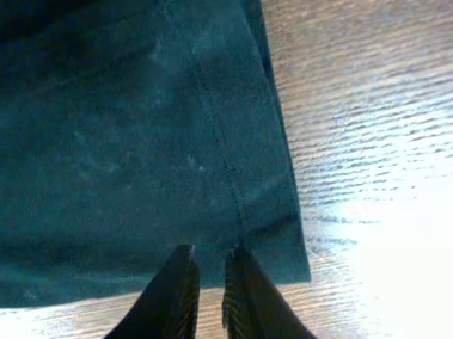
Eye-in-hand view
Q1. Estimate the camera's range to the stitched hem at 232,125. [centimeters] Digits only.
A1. 15.5

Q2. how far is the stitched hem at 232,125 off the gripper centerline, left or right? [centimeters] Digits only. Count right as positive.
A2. +0.8

